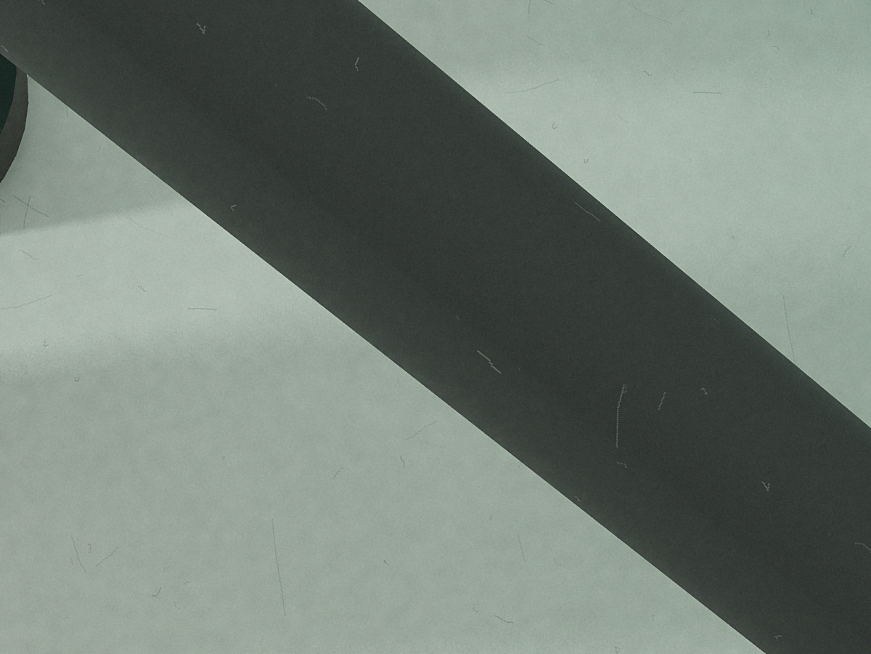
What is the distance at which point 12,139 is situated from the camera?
88.5 centimetres

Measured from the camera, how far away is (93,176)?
0.899 metres

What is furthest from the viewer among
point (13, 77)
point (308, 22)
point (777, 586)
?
point (13, 77)

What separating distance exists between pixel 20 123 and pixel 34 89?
0.018 metres

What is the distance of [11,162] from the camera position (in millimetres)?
895

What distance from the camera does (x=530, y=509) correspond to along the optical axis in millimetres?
877

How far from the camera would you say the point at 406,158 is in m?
0.607

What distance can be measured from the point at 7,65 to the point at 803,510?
1.037 feet

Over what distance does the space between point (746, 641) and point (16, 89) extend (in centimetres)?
25.1

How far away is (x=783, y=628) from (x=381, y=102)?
14.4cm

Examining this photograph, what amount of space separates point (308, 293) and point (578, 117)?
29.0 cm

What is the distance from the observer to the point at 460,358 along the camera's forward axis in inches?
24.57

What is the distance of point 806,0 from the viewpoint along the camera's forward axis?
2.991 ft

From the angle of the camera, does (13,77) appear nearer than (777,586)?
No

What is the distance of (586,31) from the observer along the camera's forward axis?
90.9 centimetres

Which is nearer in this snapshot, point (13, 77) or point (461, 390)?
point (461, 390)

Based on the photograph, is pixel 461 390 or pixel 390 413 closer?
pixel 461 390

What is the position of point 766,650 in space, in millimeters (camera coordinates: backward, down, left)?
(-670, 68, -70)

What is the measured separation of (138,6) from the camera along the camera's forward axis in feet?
1.919

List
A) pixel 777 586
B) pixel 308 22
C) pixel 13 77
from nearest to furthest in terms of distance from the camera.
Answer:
pixel 308 22 < pixel 777 586 < pixel 13 77

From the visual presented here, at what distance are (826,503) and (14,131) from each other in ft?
1.055

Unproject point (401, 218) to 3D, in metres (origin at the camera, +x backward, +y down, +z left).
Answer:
(-0.608, -0.021, 0.006)

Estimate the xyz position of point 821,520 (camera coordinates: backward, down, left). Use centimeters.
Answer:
(-64.7, 3.9, -7.8)
